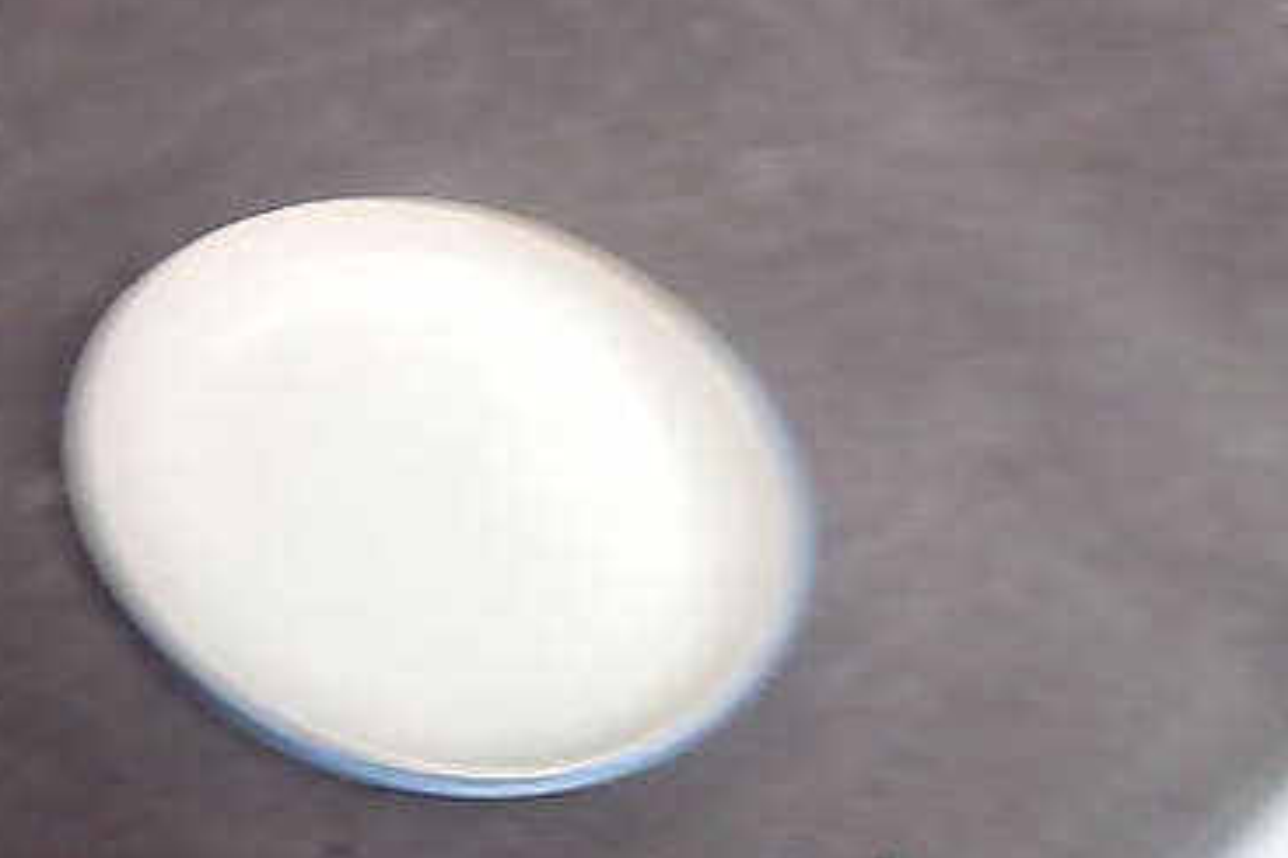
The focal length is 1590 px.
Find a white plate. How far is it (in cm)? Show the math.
Position in the image: (421, 478)
Edges: (71, 497), (799, 497)
Apparent span = 799 - 71 = 728 px
Actual span ≈ 21.5 cm
Depth = focal length · actual span / apparent span = 1590 · 21.5 / 728 = 47.0 cm
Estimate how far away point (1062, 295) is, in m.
0.635
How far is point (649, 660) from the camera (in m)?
0.478
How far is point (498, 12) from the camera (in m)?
0.622
